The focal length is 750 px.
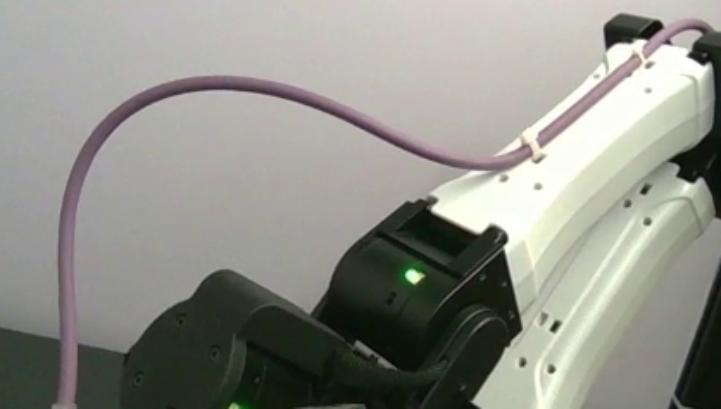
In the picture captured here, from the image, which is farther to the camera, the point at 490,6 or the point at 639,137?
the point at 490,6

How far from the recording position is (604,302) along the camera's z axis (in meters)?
0.42

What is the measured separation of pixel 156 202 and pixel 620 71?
1.595ft

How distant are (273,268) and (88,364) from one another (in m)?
0.19

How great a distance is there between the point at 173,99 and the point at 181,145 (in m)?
0.04

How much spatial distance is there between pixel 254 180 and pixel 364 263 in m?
0.41

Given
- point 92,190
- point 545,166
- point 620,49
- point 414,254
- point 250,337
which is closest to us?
point 250,337

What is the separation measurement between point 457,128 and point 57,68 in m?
0.38

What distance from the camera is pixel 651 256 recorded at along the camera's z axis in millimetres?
433

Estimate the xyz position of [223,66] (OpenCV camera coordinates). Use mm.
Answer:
(-124, -126, 714)

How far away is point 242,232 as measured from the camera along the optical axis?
74.7cm

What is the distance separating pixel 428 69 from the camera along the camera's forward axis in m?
0.70

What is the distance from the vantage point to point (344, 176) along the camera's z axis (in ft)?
2.38

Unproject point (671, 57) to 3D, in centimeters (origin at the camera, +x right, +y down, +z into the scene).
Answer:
(17.5, -8.2, 41.1)

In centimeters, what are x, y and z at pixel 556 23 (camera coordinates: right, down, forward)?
(17.9, -16.4, 67.8)

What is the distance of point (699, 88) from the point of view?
39.9 cm

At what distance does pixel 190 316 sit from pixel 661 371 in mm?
609

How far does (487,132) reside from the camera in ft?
2.31

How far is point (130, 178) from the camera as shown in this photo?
2.445ft

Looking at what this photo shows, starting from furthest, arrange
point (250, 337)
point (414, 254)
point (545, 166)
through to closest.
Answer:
point (545, 166), point (414, 254), point (250, 337)

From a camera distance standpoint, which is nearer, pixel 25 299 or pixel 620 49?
pixel 620 49

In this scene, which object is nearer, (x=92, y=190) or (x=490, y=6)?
(x=490, y=6)

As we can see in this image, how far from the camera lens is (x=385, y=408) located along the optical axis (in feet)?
1.02
